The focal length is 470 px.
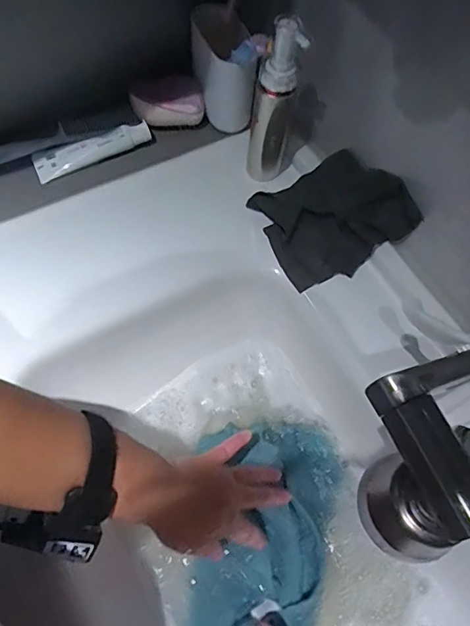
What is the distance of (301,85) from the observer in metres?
0.52

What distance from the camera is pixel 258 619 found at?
17.92 inches

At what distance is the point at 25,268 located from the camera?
0.50 meters

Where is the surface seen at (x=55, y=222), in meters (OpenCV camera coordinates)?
(-0.201, -0.101, 0.529)

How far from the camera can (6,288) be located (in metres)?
0.50

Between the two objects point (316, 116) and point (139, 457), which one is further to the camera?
point (316, 116)

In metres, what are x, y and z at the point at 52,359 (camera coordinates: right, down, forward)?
(-0.180, 0.046, 0.468)

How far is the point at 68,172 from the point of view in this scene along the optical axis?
54.6cm

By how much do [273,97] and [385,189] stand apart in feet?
0.48

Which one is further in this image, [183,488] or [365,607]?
[365,607]

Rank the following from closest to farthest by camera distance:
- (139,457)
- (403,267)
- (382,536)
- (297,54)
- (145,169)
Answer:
(382,536)
(139,457)
(297,54)
(403,267)
(145,169)

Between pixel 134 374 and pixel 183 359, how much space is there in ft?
0.19

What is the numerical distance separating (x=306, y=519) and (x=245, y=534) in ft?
0.33

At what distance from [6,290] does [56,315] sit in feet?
0.21

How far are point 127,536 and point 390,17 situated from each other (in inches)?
21.44

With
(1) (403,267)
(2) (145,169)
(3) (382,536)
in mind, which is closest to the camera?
(3) (382,536)

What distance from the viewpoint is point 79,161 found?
1.792ft

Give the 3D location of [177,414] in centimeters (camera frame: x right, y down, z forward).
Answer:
(-6.5, 11.4, 53.1)

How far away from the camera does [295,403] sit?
0.54 metres

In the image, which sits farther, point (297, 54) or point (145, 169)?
point (145, 169)

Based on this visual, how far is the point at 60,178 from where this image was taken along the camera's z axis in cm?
54.4

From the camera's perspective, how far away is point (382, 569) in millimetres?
469

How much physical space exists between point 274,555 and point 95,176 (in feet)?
1.50
